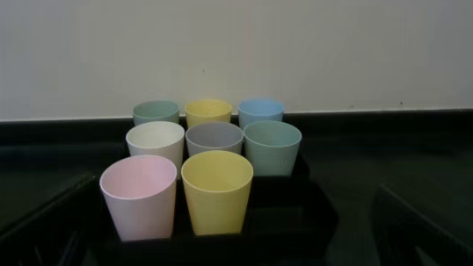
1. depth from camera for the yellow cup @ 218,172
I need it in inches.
about 13.4 inches
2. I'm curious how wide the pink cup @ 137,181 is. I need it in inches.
about 2.6 inches
